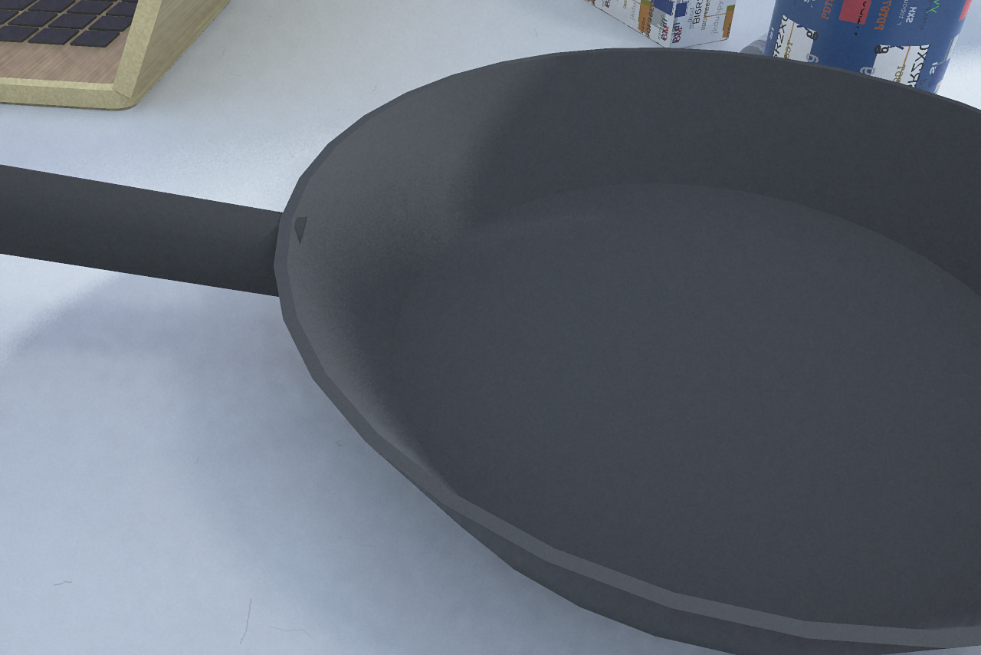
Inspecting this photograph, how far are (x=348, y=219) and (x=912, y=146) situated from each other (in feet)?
0.630

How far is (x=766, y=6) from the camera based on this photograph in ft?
1.613

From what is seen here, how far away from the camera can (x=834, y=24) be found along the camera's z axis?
0.335 metres

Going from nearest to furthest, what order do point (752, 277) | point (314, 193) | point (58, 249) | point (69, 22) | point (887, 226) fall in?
1. point (58, 249)
2. point (314, 193)
3. point (752, 277)
4. point (887, 226)
5. point (69, 22)

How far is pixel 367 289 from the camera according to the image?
246mm

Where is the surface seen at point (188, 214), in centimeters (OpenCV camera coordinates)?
(-7.5, -2.8, 21.6)

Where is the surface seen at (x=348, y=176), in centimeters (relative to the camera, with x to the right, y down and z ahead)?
(-4.1, -4.4, 25.4)

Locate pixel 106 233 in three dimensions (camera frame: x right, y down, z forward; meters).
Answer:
(-0.093, -0.023, 0.212)

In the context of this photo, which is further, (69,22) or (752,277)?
(69,22)

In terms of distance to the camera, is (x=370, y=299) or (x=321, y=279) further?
(x=370, y=299)

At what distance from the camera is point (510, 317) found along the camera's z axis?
0.851 ft

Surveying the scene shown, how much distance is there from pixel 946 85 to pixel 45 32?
0.418m

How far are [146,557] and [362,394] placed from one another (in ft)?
0.197

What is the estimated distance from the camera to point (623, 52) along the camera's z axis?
1.036 ft

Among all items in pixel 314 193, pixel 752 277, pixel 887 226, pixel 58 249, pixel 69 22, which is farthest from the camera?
pixel 69 22

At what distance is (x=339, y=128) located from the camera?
0.360 metres

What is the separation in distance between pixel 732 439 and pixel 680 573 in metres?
0.045

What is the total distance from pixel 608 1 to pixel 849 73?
194 millimetres

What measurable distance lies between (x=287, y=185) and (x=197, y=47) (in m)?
0.145

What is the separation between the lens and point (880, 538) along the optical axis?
0.657 feet

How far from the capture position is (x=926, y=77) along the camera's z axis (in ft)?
1.131

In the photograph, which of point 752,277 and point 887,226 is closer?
point 752,277

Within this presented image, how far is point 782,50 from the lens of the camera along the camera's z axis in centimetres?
35.9
